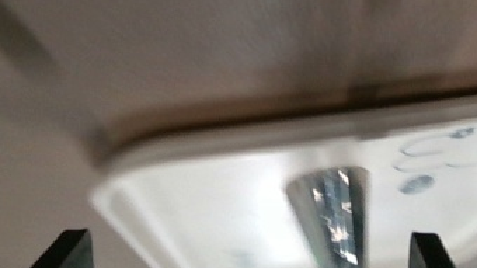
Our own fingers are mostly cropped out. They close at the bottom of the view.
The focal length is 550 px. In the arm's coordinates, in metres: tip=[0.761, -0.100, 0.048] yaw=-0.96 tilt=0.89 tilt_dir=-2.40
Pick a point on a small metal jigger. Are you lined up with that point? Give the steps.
Small metal jigger: pixel (326, 197)
Where the gripper would land if lowered vertically: (233, 143)
Offset right in the picture ≈ 0.036 m
Offset up in the picture ≈ -0.069 m
Picture right, in the arm's axes = (cos(yaw), sin(yaw)) = (cos(-0.96), sin(-0.96)) = (0.574, -0.819)
Picture up, in the arm's axes = (-sin(yaw), cos(yaw)) = (0.819, 0.574)
Move = offset right * picture right + offset up * picture up = 0.036 * (0.574, -0.819) + (-0.069) * (0.819, 0.574) = (-0.036, -0.069) m
Goal = tip + move = (0.761, -0.100) + (-0.036, -0.069) = (0.725, -0.169) m
Distance to move = sqrt((-0.036)^2 + (-0.069)^2) = 0.078 m
Lined up (within 0.02 m)? 0.078 >= 0.02, so no
